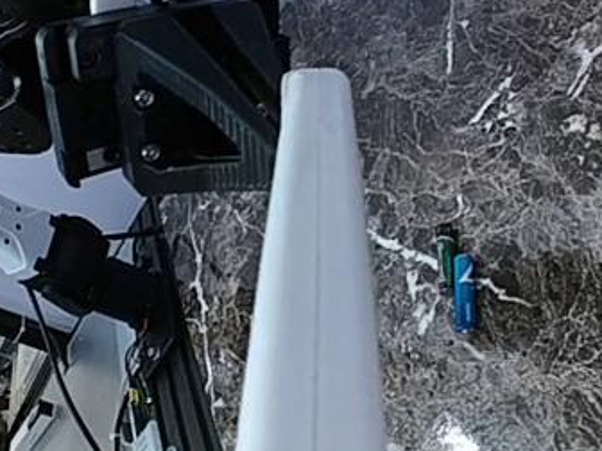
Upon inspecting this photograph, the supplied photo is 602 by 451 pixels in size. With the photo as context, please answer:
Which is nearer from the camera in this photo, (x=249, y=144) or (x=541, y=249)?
(x=249, y=144)

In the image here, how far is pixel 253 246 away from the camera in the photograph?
0.536 metres

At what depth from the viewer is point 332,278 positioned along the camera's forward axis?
0.086m

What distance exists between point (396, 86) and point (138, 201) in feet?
1.628

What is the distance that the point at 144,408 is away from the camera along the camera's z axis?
0.583 m

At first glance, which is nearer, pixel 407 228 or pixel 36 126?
pixel 36 126

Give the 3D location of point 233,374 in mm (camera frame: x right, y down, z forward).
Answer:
(-53, 119, 478)

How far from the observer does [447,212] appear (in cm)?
35.6

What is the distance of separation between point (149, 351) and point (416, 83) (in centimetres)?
36.9

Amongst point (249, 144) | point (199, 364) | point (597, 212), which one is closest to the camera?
point (249, 144)

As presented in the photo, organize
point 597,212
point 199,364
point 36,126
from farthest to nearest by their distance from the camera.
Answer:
point 199,364, point 36,126, point 597,212

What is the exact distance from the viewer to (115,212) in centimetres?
83.1

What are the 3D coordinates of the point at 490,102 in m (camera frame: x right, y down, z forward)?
(0.116, -0.074, 0.359)

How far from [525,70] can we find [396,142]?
11.0 cm

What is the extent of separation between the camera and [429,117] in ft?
1.325

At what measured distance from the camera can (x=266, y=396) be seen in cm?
7.3

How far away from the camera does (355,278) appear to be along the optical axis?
87mm

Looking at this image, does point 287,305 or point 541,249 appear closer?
point 287,305

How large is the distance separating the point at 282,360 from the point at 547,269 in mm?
240

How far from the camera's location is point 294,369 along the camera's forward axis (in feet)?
0.245

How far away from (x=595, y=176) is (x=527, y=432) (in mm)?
127

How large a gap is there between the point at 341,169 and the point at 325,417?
52mm

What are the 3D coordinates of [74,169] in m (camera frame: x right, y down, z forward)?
(-0.089, -0.021, 0.230)
